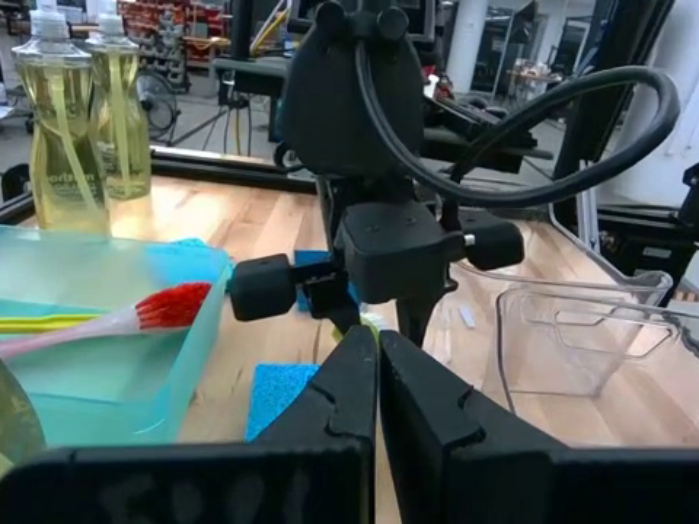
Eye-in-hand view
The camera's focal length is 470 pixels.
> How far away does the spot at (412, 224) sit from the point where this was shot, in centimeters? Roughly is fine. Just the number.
24
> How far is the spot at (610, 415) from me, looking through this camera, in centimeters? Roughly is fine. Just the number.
40
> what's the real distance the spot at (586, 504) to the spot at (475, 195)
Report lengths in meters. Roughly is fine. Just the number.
0.19
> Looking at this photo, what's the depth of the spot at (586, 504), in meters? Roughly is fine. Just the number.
0.04
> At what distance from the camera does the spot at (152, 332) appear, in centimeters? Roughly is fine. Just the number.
40
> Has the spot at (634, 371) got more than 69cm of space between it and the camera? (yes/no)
No.
